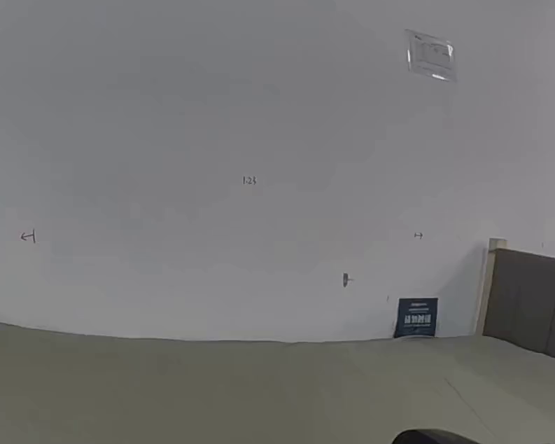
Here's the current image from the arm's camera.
In camera coordinates, pixel (105, 96) has a depth of 1.021 meters.
Measured in 3D, the distance from pixel (353, 151) to pixel (105, 96) is 0.772 meters.
Relative to the camera, pixel (474, 253) sits at a depth of 1.430 meters.
Pixel (311, 120) appears at a camera distance of 1.210 meters.
In this image, the depth of pixel (90, 33) is roughly 0.996 meters.
In camera coordinates, pixel (1, 391) has a depth of 0.566 meters.
The distance from the camera to pixel (353, 151) comes out to 1.258 meters.
The distance from the camera to pixel (201, 68) is 1.101 meters.
